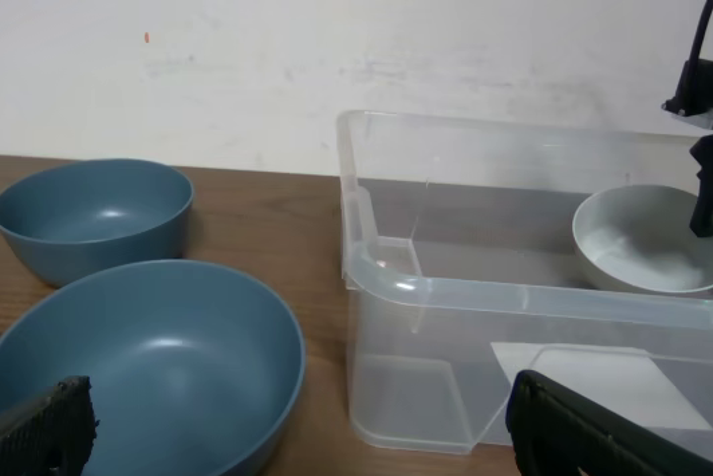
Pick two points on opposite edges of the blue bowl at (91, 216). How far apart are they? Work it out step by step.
Real span ≈ 15.7 cm
Opposite edges: (6, 239), (192, 192)
Span in the image = √((192 - 6)² + (239 - 192)²) = 192 px
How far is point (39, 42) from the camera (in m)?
0.531
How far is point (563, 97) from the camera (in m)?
0.544
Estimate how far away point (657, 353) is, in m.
0.200
